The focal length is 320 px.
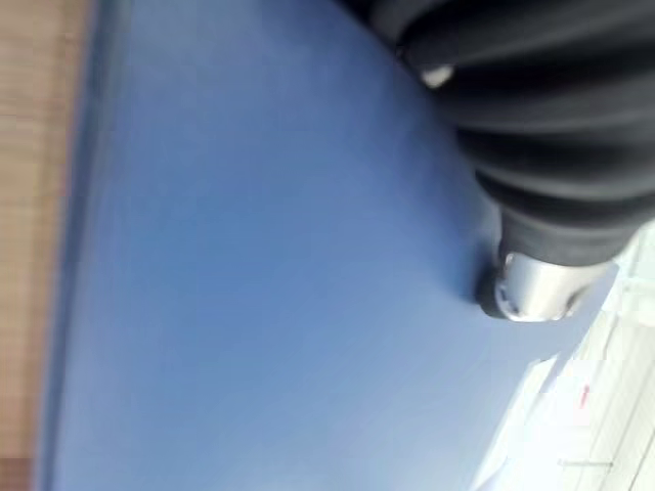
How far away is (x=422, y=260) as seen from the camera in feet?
0.355

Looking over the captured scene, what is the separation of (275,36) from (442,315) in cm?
10.0

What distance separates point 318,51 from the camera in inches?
2.93

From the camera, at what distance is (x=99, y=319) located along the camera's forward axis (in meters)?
0.072

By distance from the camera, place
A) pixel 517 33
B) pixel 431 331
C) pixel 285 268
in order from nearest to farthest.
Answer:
pixel 517 33 < pixel 285 268 < pixel 431 331

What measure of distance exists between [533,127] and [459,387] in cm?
10.3

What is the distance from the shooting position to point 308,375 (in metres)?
0.101

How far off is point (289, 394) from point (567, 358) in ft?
0.596

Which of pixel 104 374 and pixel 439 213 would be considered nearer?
pixel 104 374

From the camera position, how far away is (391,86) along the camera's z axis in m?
0.084

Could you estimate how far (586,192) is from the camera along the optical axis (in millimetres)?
100

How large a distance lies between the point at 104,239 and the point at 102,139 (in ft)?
0.066

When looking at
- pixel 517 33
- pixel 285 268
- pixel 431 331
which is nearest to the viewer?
pixel 517 33

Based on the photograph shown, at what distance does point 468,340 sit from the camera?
0.431ft

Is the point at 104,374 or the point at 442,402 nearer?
the point at 104,374

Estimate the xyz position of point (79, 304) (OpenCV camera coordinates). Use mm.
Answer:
(-55, 9, 70)

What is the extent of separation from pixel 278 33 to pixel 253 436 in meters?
0.108

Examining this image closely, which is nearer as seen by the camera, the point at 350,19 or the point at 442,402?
the point at 350,19

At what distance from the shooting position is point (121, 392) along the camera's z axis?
0.260 feet

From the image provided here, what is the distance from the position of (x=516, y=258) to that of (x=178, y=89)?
102 mm

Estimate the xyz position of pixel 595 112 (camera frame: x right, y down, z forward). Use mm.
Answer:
(49, -29, 60)

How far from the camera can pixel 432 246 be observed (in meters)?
0.108

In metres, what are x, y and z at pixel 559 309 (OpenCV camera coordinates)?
(0.077, 0.016, 0.111)
